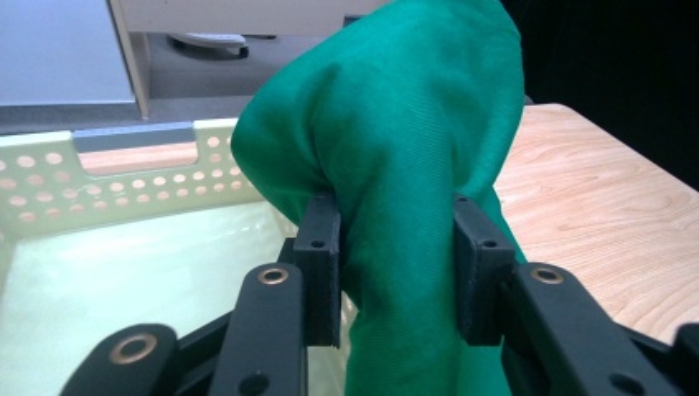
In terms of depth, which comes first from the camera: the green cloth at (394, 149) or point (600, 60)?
The green cloth at (394, 149)
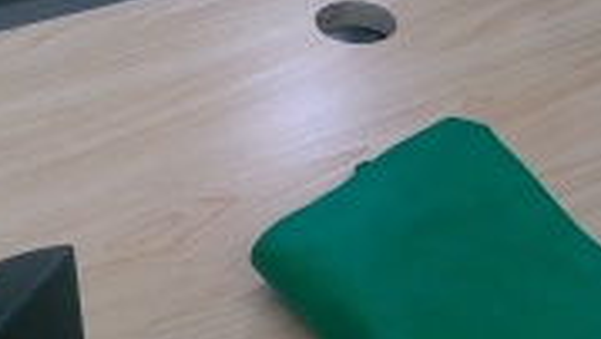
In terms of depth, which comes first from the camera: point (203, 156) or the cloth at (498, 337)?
The cloth at (498, 337)
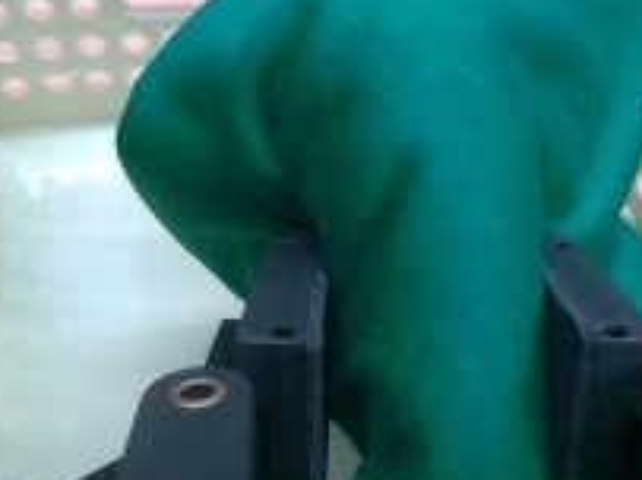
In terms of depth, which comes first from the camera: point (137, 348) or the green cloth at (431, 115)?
The green cloth at (431, 115)
